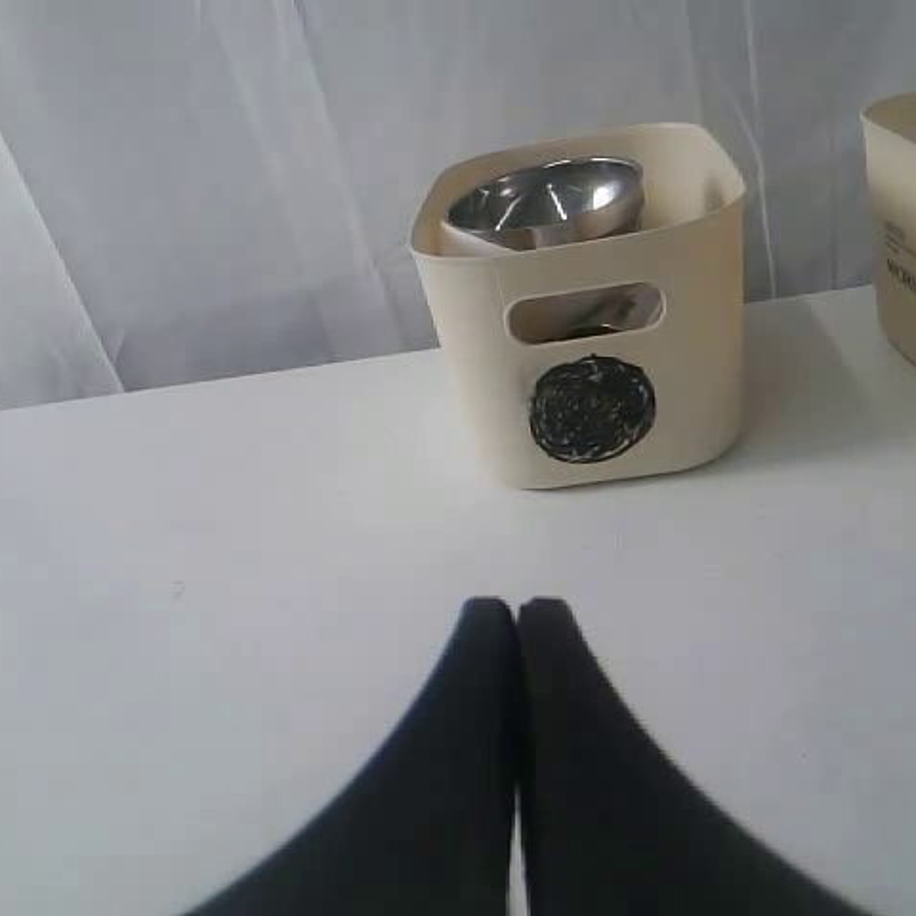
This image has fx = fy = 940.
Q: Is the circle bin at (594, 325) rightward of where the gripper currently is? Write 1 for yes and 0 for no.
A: 1
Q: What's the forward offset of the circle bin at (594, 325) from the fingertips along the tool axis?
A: That'd be 0.382 meters.
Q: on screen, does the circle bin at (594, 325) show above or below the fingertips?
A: The circle bin at (594, 325) appears above the fingertips in the image.
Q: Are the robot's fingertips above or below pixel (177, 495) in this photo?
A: The robot's fingertips appear below pixel (177, 495) in the photo.
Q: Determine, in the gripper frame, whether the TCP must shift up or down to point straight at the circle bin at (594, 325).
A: Shift down.
